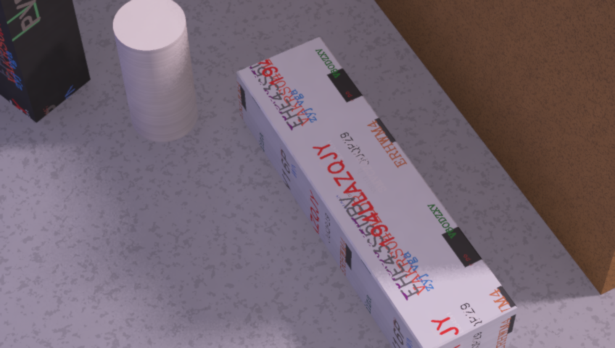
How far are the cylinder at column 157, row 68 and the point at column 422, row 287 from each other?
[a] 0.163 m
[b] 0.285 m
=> [a]
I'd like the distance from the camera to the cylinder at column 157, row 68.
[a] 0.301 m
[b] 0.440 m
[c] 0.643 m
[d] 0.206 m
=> [c]
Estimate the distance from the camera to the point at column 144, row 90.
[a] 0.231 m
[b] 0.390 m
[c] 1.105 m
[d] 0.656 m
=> [d]
